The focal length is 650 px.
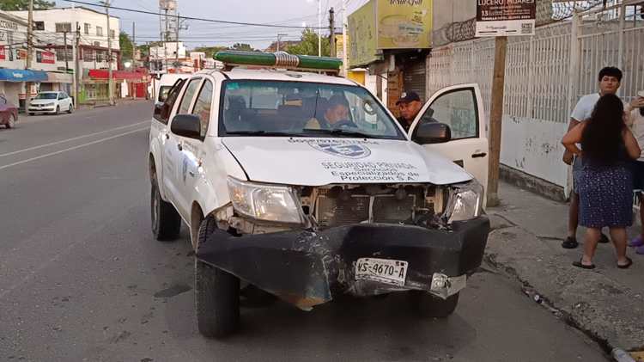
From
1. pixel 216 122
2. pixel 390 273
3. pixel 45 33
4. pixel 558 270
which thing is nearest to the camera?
pixel 390 273

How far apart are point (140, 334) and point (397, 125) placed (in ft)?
8.23

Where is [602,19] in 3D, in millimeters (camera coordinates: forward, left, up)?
(7965, -3412, 1965)

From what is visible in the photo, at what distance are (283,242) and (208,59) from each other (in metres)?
78.5

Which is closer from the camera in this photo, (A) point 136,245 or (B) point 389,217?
(B) point 389,217

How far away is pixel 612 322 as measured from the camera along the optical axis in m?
4.62

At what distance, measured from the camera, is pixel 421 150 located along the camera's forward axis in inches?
189

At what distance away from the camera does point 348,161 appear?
13.5ft

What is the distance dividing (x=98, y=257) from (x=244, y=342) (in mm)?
2725

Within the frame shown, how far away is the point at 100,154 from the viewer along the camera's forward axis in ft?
53.3

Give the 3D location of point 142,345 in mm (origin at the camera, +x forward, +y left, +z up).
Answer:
(4191, 1147, -1051)

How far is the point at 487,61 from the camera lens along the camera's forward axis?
11859 millimetres

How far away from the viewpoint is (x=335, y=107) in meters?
5.28

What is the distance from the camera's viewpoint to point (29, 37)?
46.5 m

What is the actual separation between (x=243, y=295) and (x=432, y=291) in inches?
71.6

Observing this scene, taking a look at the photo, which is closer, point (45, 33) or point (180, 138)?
point (180, 138)

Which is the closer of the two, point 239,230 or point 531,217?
point 239,230

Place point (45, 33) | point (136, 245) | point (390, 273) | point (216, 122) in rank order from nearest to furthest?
point (390, 273)
point (216, 122)
point (136, 245)
point (45, 33)

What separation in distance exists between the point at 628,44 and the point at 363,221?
16.0ft

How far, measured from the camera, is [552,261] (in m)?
6.10

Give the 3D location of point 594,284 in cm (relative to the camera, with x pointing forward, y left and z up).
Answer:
(539, -224, -85)

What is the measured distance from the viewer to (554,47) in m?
9.18

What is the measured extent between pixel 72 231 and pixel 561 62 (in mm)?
6662
